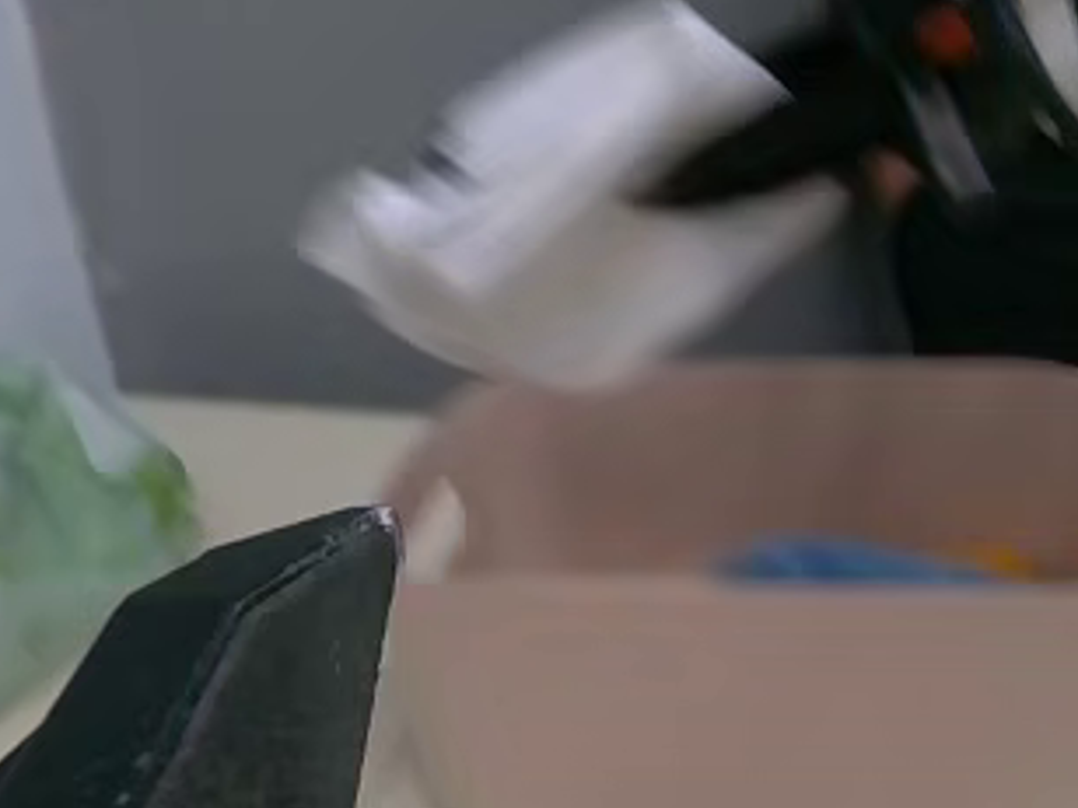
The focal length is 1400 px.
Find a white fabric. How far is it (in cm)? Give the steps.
Location: (509, 257)
Edges: (402, 337), (775, 82)
Size in pixels = sqrt((775 - 402)**2 + (337 - 82)**2) = 452 px
Real size ~ 10.9 cm
Distance = focal length * real size / size in pixels = 1400 * 10.9 / 452 = 33.8 cm
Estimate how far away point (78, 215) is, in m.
0.870
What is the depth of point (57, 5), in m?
0.815
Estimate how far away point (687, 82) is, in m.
0.321
